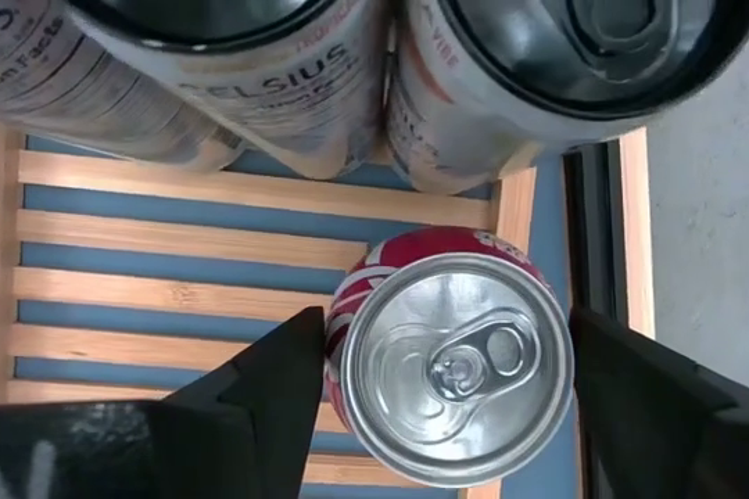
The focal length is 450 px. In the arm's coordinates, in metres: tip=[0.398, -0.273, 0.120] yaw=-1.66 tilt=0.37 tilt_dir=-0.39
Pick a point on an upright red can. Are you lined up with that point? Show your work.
Upright red can: at (451, 368)
Going straight down, the gripper lands at: (447, 328)
Error right in the picture ≈ -0.001 m
Error up in the picture ≈ -0.006 m
Picture right, in the arm's axes = (cos(yaw), sin(yaw)) = (cos(-1.66), sin(-1.66)) = (-0.089, -0.996)
Picture up, in the arm's axes = (-sin(yaw), cos(yaw)) = (0.996, -0.089)
Move = error right * picture right + error up * picture up = -0.001 * (-0.089, -0.996) + (-0.006) * (0.996, -0.089) = (-0.006, 0.002) m
Target = tip + move = (0.398, -0.273) + (-0.006, 0.002) = (0.392, -0.271) m
Distance to move = sqrt((-0.006)^2 + 0.002^2) = 0.006 m
Lined up (within 0.02 m)? 0.006 < 0.02, so yes
